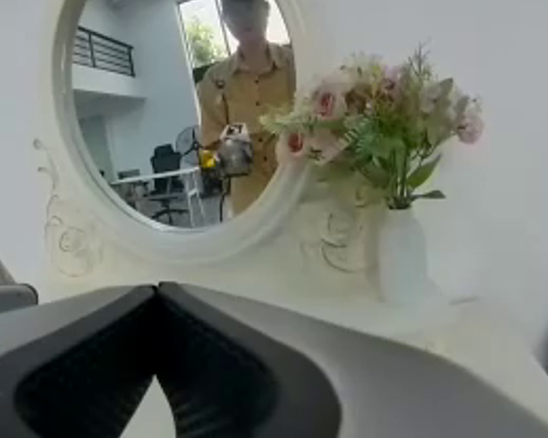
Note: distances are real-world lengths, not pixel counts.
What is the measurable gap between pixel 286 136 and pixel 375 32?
0.224m

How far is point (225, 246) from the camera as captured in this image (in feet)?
1.750

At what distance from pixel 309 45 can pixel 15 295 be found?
46.3 centimetres

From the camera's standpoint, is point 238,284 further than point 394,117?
Yes

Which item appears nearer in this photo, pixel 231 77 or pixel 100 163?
pixel 231 77

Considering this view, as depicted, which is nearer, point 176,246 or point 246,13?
point 246,13

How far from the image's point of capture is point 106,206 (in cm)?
54.6

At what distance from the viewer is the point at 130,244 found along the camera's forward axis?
0.552 meters

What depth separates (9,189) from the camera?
1.839 ft

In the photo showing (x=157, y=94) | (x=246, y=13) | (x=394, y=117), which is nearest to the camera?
(x=394, y=117)

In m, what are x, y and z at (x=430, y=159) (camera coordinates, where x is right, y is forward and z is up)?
(0.205, 0.424, 0.067)

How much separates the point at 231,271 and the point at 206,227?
0.086 m

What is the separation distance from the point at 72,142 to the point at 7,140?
197 millimetres

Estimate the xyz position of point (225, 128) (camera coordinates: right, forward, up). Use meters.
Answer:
(-0.075, 0.507, 0.146)

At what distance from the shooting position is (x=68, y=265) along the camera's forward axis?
1.907 ft

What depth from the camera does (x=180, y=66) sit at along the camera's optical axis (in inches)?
19.09

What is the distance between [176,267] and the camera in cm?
56.0

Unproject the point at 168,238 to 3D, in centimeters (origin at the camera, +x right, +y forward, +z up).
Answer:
(-18.0, 54.9, -3.9)

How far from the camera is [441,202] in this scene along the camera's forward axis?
48.7 centimetres

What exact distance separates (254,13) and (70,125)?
0.418 m

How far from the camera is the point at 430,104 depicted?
0.361 metres

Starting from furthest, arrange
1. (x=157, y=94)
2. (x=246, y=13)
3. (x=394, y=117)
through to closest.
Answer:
(x=157, y=94)
(x=246, y=13)
(x=394, y=117)

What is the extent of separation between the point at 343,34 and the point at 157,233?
0.449m
